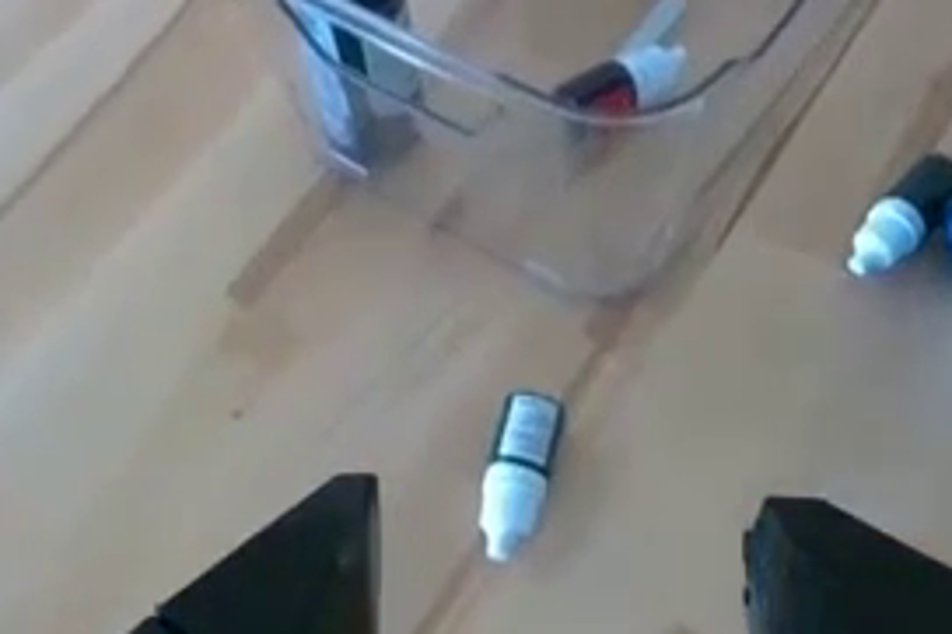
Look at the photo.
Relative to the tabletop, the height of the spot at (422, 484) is 0 inches.
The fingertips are 8 inches off the tabletop.
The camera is 12 inches above the tabletop.
